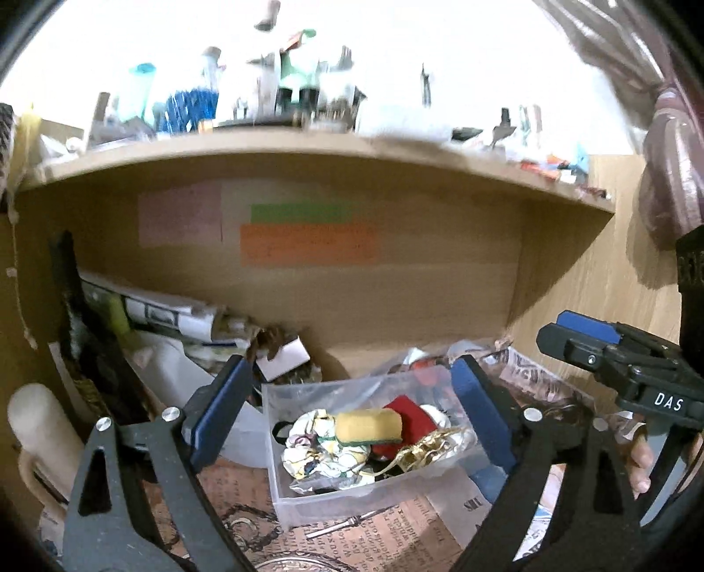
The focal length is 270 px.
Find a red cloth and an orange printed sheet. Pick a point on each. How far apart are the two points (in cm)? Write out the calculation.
Red cloth: pixel (419, 423), depth ≈ 24.9 cm
Orange printed sheet: pixel (353, 243), depth ≈ 40.7 cm
Offset in the image plane ≈ 21.9 cm
Depth offset = 40.7 - 24.9 = 15.8 cm
Total distance = √(offset in the image plane² + depth offset²) = √(21.9² + 15.8²) = 27.0 cm
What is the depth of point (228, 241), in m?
0.363
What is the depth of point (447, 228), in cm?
43.2
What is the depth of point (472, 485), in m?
0.226
